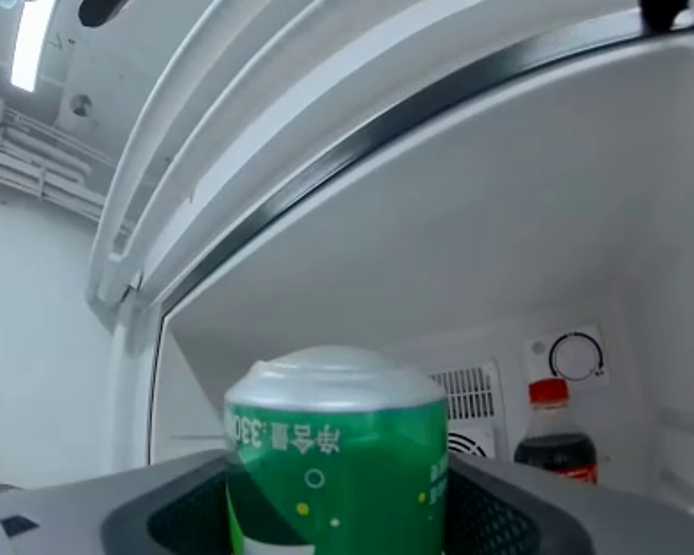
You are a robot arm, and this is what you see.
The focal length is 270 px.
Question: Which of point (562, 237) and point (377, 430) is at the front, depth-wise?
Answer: Point (377, 430).

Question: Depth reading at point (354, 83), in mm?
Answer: 781mm.

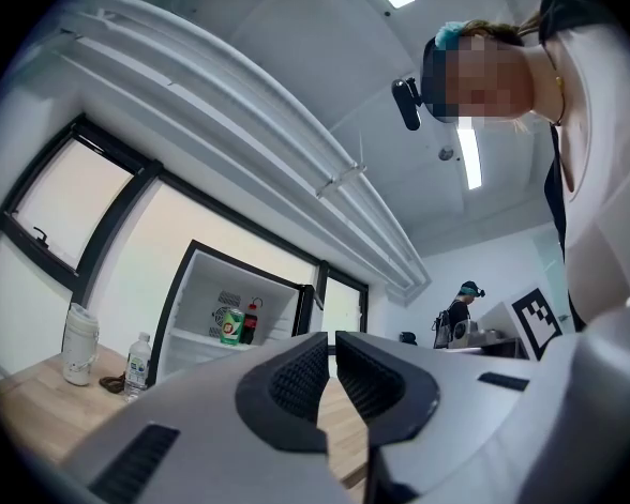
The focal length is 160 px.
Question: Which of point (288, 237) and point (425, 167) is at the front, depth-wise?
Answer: Point (288, 237).

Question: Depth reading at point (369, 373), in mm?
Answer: 68mm.

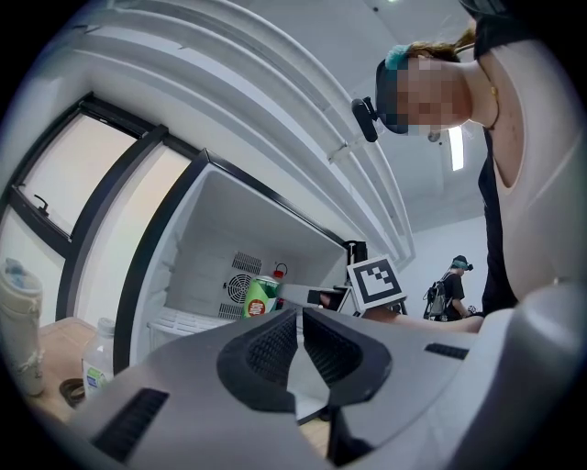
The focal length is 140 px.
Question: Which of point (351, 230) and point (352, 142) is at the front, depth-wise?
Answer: Point (352, 142).

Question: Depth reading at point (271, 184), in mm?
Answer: 973mm.

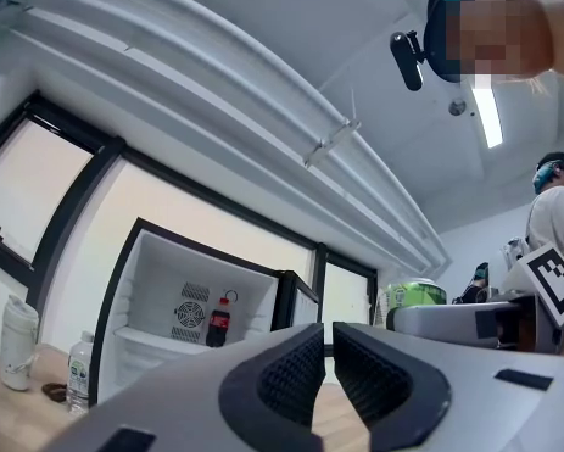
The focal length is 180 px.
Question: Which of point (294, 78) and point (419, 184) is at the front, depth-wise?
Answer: Point (294, 78).

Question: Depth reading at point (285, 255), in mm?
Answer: 1448mm.

